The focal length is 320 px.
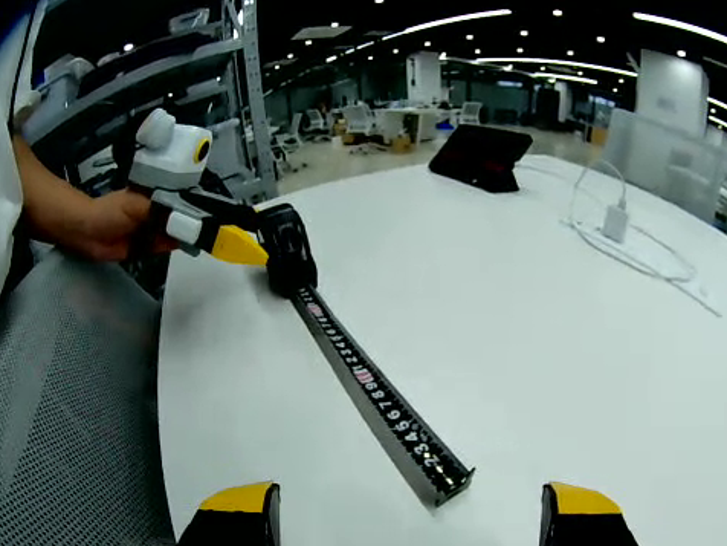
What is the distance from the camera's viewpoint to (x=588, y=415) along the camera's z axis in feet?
0.55

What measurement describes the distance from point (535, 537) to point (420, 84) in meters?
6.19

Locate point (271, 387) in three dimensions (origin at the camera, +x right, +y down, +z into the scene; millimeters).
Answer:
(-73, 85, 230)

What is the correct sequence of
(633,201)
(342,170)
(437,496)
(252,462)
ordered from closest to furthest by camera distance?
(437,496), (252,462), (633,201), (342,170)

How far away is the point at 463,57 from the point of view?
4873 mm

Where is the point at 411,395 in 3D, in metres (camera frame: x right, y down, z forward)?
(0.032, 0.084, 0.210)

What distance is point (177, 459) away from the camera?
0.584ft

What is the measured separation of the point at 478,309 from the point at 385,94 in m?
6.19

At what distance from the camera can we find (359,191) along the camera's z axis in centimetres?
60.7

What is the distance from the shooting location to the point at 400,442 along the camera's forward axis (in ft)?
0.55

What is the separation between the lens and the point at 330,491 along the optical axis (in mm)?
156

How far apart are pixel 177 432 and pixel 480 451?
22.2 centimetres

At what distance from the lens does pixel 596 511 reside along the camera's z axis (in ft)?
0.18

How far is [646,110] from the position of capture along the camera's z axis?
2827mm

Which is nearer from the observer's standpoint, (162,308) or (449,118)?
(162,308)

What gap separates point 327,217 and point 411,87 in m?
5.73

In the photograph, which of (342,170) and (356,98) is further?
(356,98)

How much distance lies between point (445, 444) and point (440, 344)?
9.9 cm

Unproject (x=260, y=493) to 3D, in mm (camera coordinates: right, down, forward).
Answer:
(-36, 68, 82)

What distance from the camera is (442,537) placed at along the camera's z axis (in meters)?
0.12

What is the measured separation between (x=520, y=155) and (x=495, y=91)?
5.80m

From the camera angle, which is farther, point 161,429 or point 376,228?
point 376,228

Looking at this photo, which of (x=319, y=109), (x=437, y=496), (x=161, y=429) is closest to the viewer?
(x=437, y=496)
